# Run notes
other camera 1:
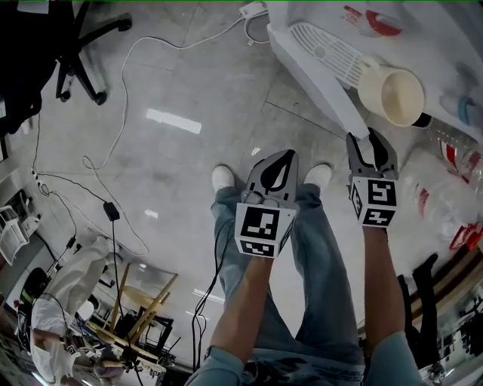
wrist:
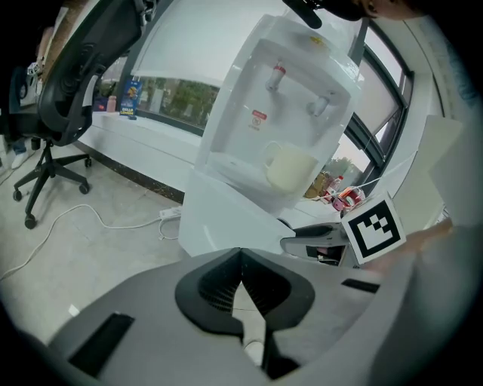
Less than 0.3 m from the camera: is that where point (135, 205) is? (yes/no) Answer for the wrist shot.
no

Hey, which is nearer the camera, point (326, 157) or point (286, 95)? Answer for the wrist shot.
point (286, 95)

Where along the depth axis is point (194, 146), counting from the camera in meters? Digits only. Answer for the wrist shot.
0.510

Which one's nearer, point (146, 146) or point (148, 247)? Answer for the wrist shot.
point (148, 247)

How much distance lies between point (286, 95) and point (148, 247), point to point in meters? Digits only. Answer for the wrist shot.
0.712

